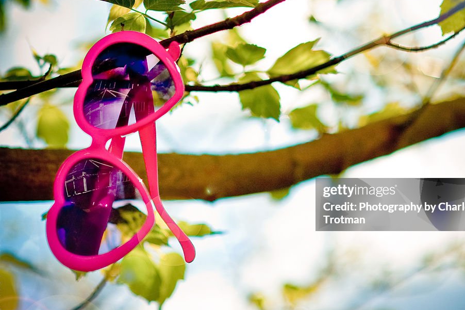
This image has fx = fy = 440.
The real-world width of the sunglasses lens located at (x=99, y=208) is close to 5.8 cm.
The longest measurement of the pink sunglasses located at (x=103, y=170) is around 14.6 cm.
